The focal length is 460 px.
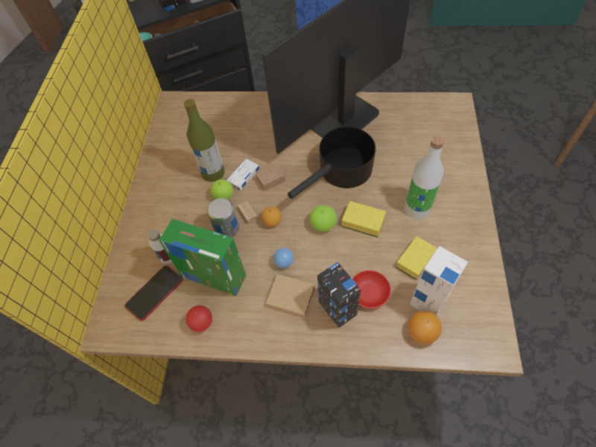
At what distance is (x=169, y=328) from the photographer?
1223 mm

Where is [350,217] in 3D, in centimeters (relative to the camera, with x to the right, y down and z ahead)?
(15.0, -1.6, 132.6)

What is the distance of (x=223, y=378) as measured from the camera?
1812 millimetres

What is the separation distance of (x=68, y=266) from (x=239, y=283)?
0.427 metres

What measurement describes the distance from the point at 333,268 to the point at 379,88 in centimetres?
177.5

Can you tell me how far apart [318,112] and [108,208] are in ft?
2.266

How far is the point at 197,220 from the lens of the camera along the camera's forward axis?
4.585 feet

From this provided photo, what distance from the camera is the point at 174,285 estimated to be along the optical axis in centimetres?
127.8

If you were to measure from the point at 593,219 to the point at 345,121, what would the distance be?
133.4 centimetres

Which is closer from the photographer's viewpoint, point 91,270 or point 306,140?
point 91,270

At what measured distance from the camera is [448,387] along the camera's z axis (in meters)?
1.748

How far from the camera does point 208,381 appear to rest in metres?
1.809

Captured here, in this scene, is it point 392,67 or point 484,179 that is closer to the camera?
point 484,179

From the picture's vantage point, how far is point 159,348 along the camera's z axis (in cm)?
119.6

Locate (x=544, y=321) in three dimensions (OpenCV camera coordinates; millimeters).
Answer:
(989, 393, 1859)

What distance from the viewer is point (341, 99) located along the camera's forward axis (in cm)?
146.6

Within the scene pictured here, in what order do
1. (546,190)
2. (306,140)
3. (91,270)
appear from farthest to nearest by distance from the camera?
1. (546,190)
2. (306,140)
3. (91,270)

